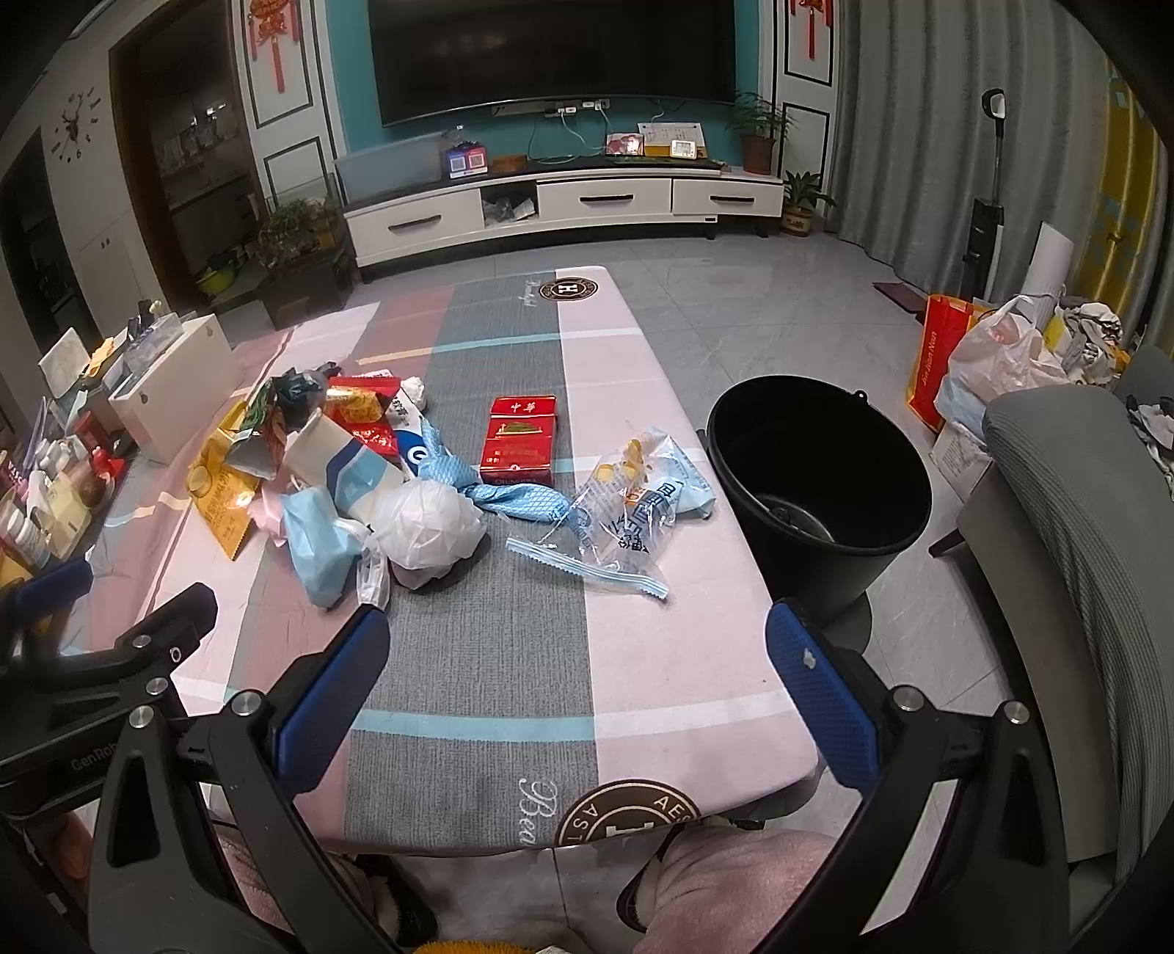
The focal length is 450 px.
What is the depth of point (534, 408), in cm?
39.1
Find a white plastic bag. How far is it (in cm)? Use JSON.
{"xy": [425, 528], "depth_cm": 26.7}
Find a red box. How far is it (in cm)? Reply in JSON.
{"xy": [519, 439], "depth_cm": 36.6}
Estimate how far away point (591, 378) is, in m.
0.455
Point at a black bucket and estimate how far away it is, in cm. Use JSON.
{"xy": [825, 485], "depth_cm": 48.5}
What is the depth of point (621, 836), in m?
0.194
